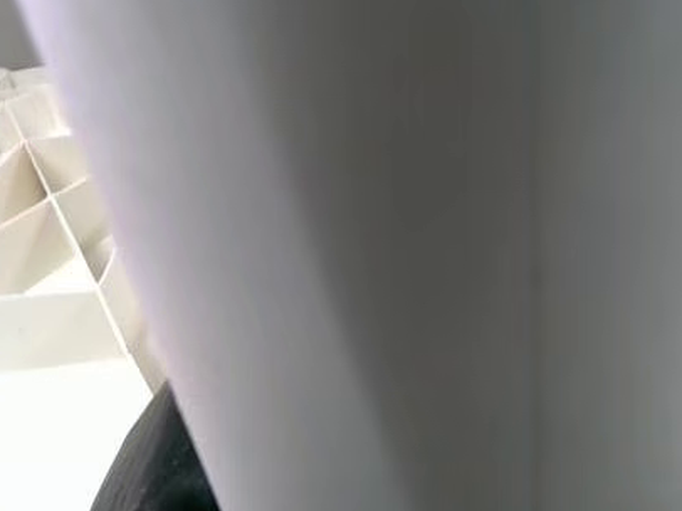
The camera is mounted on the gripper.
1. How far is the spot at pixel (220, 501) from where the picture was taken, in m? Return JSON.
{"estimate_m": 0.065}
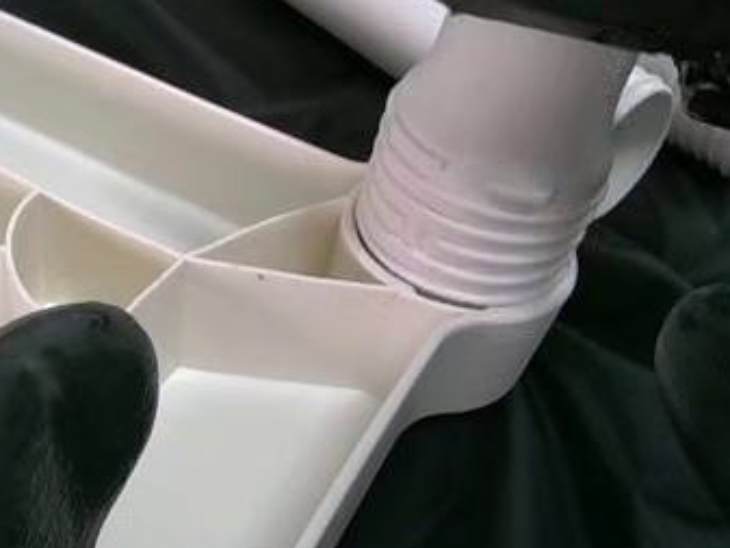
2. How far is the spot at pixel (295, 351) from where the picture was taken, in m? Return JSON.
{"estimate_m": 0.204}
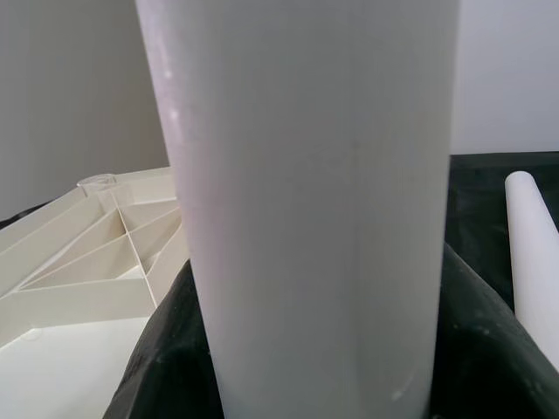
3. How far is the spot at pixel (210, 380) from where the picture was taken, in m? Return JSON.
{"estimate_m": 0.061}
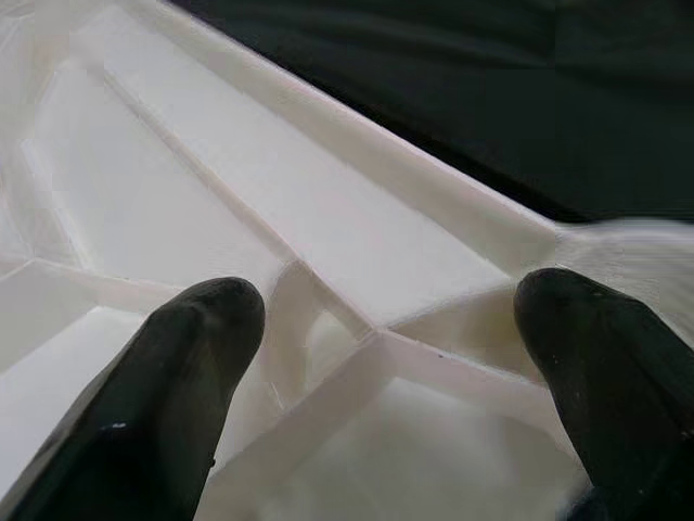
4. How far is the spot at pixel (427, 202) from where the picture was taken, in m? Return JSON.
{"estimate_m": 0.128}
